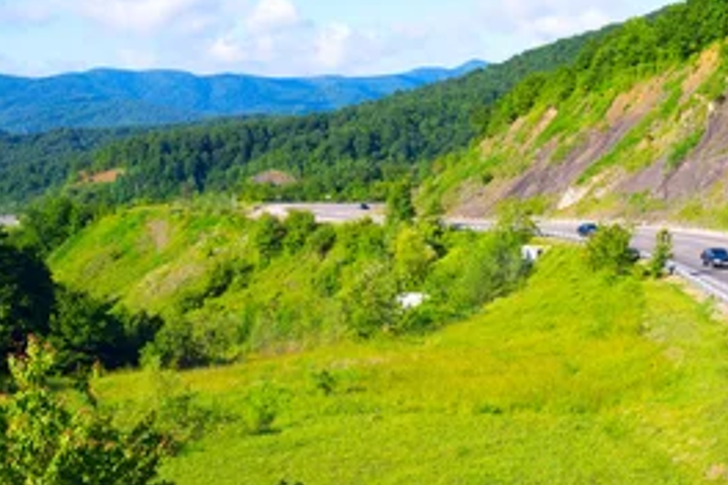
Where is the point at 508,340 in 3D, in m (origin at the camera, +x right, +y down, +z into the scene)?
(8.18, 5.34, 46.52)

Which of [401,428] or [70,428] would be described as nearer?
[70,428]

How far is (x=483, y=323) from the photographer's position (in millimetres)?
52873

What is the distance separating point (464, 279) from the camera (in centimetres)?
6086

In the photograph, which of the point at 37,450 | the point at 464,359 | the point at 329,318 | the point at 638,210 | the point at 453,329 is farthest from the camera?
the point at 638,210

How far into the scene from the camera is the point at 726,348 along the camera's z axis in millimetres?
33458

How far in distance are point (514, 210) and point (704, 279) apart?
24.9 m

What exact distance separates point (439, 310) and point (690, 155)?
34.5 meters

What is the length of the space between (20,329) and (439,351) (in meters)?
31.8

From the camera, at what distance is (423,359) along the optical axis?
44736mm

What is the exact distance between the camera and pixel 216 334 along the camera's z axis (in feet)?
210

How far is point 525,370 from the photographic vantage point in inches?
1513

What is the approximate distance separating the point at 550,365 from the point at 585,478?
537 inches

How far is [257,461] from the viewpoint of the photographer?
1231 inches

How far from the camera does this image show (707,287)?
4366cm

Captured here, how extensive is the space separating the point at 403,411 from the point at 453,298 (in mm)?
24732

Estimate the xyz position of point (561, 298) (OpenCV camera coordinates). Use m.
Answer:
(12.18, 3.39, 50.68)

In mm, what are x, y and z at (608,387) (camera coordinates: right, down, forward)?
(10106, 5875, 34252)

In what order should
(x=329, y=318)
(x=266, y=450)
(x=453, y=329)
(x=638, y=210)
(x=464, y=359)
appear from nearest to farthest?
(x=266, y=450) → (x=464, y=359) → (x=453, y=329) → (x=329, y=318) → (x=638, y=210)

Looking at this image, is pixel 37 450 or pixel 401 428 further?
pixel 401 428

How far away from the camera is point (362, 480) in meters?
27.5

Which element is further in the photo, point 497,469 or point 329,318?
point 329,318

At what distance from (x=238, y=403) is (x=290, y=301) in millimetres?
36993
